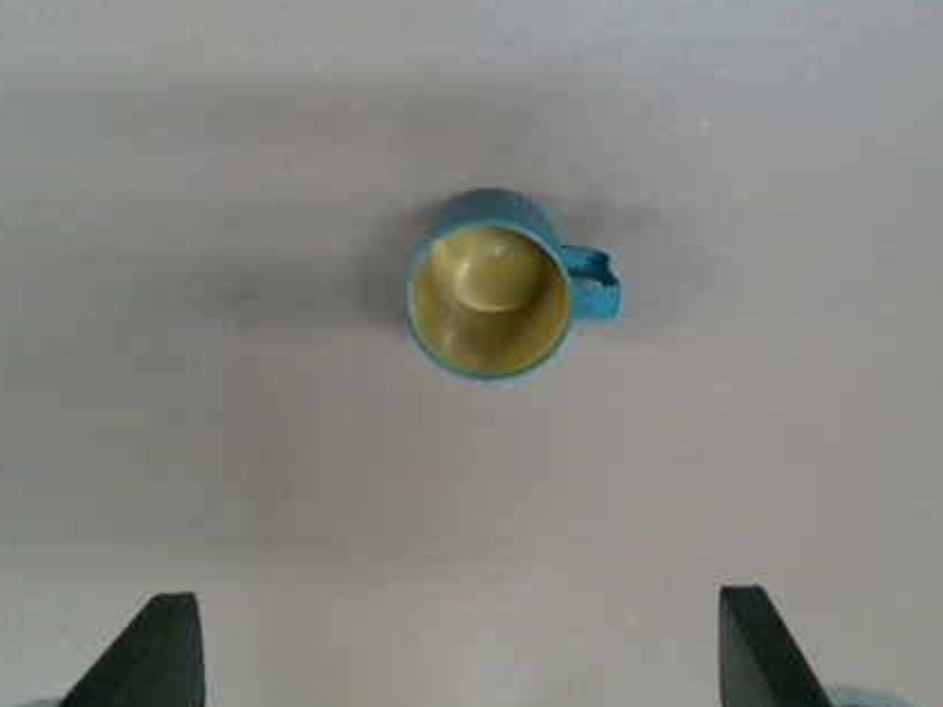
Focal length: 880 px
Input: Going 70 cm along the direction the fingers point: short of the cup still?
Output: Nope
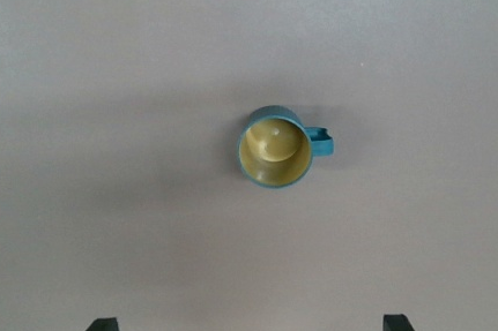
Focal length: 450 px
Input: Going 22 cm along the direction the fingers point: short of the cup at [276, 148] still?
Output: Yep
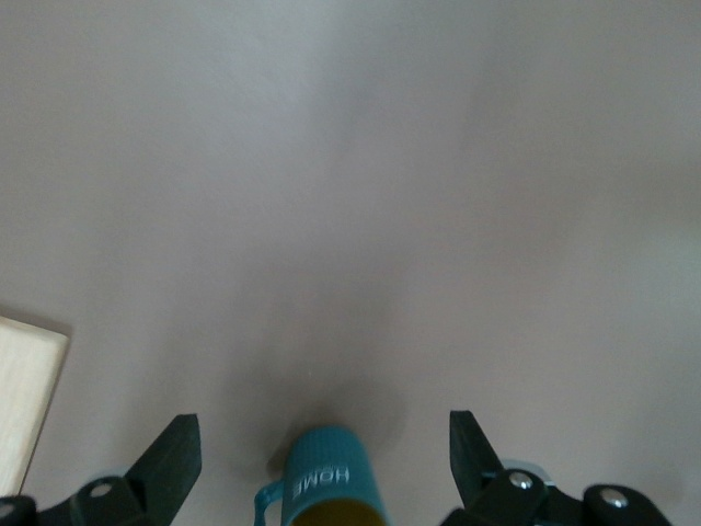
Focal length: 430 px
Input: Going 20 cm along the direction the fingers point: short of the cup still?
Output: Nope
